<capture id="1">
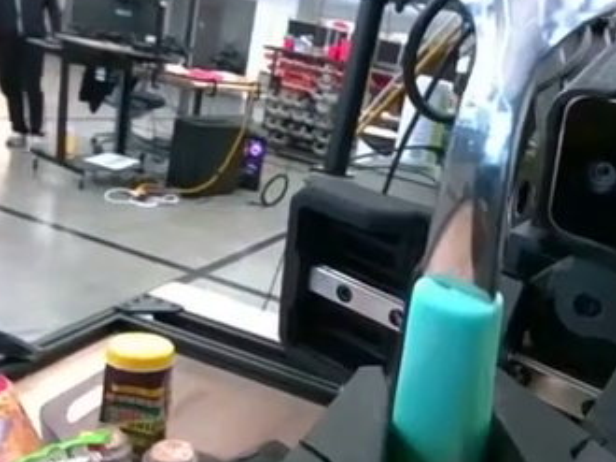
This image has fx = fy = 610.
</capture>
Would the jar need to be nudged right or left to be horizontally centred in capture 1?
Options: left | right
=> right
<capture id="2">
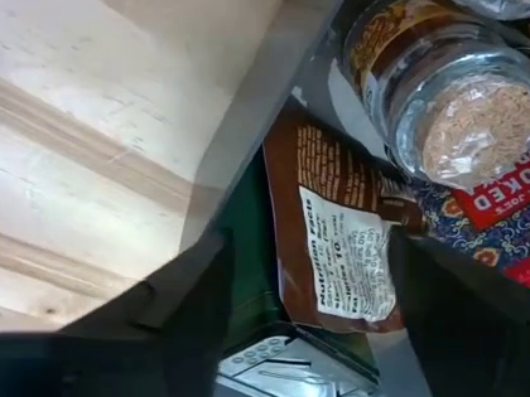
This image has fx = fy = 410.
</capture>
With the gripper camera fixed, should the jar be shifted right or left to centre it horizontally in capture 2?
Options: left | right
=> left
